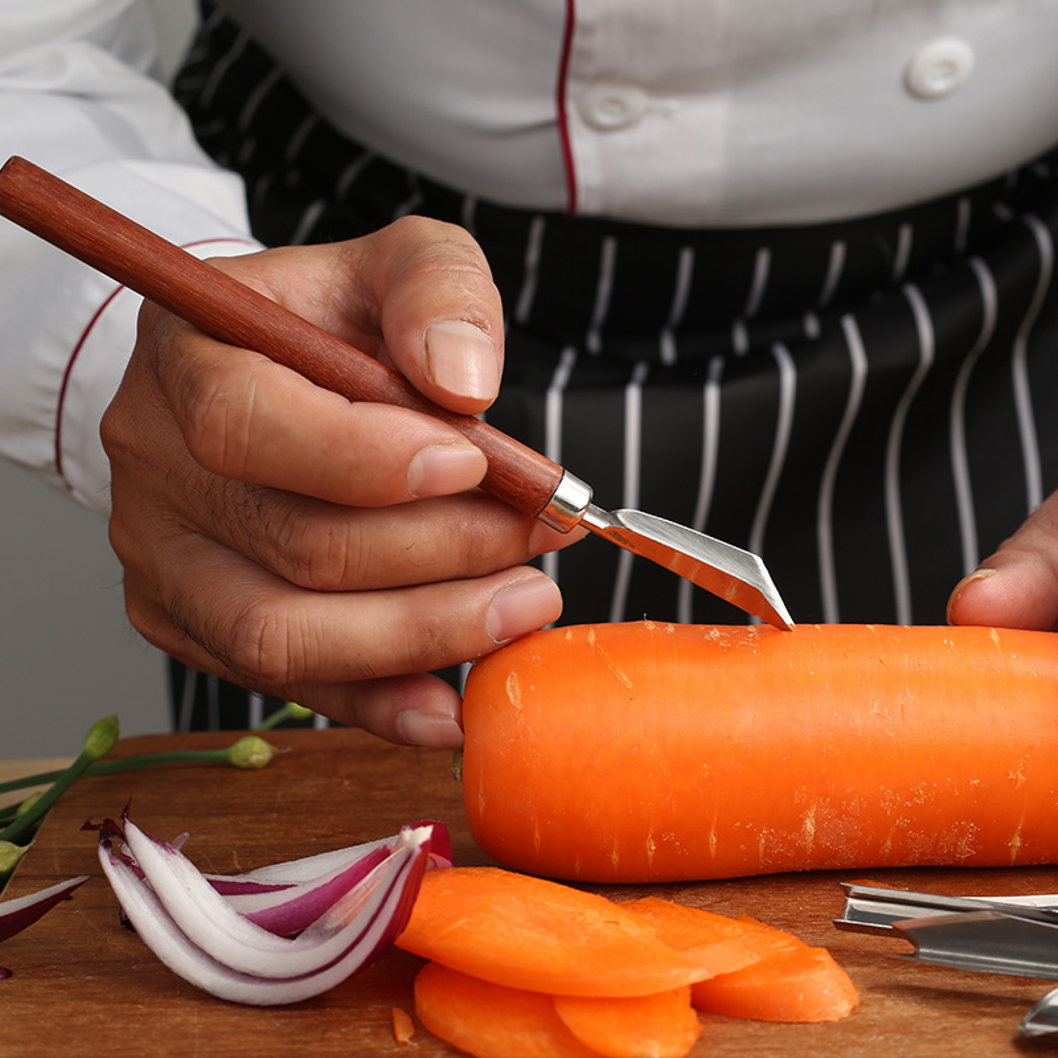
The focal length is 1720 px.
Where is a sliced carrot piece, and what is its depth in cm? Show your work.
Position in the image: (540, 936)
Edges: (415, 907), (706, 974)
Size in pixels = sqrt((706 - 415)^2 + (974 - 907)^2) = 299 px
Actual size: about 5.0 cm
Depth = focal length * actual size / size in pixels = 1720 * 5.0 / 299 = 28.8 cm
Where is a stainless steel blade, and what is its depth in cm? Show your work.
Position in the image: (694, 560)
Edges: (589, 507), (792, 620)
Size in pixels = sqrt((792 - 589)^2 + (620 - 507)^2) = 232 px
Actual size: about 4.3 cm
Depth = focal length * actual size / size in pixels = 1720 * 4.3 / 232 = 31.9 cm
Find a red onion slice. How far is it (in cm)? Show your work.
Position in the image: (245, 942)
Edges: (126, 913), (404, 926)
Size in pixels = sqrt((404 - 126)^2 + (926 - 913)^2) = 278 px
Actual size: about 4.7 cm
Depth = focal length * actual size / size in pixels = 1720 * 4.7 / 278 = 29.1 cm
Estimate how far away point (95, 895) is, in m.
0.33
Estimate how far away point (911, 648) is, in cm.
33.8
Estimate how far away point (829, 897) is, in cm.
32.6
